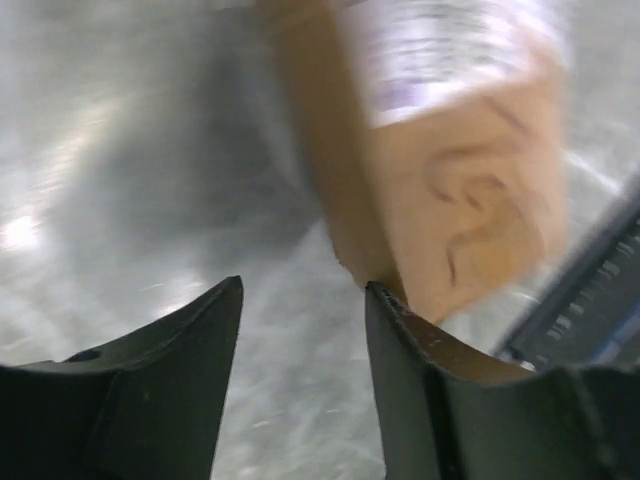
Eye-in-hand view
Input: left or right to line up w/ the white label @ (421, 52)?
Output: Right.
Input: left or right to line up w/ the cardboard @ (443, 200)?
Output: Right.
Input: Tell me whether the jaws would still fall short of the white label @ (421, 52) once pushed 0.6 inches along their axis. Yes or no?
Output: Yes.
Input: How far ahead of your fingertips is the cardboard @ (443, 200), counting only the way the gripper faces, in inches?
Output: 0.4 inches.
